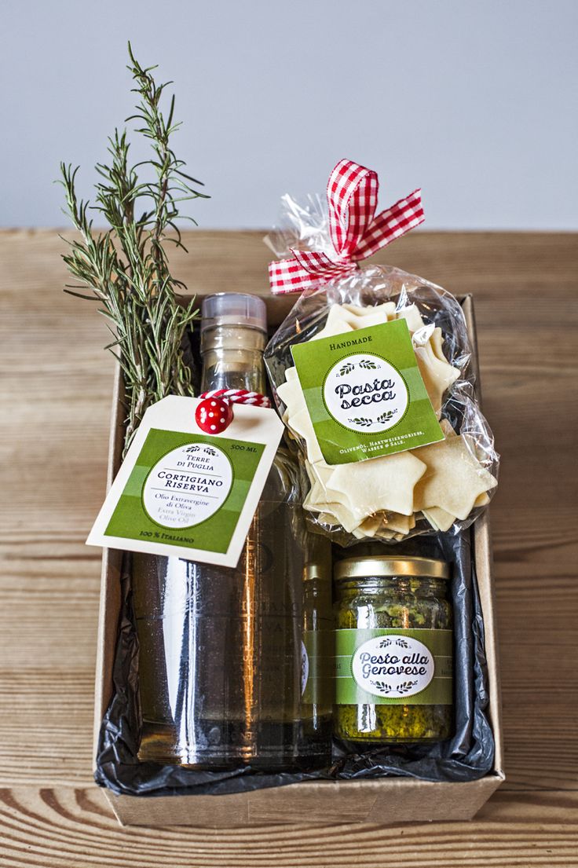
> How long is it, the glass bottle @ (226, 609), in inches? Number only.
9.6
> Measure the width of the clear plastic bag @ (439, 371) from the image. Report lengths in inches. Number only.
4.0
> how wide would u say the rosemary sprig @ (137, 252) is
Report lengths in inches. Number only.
2.6
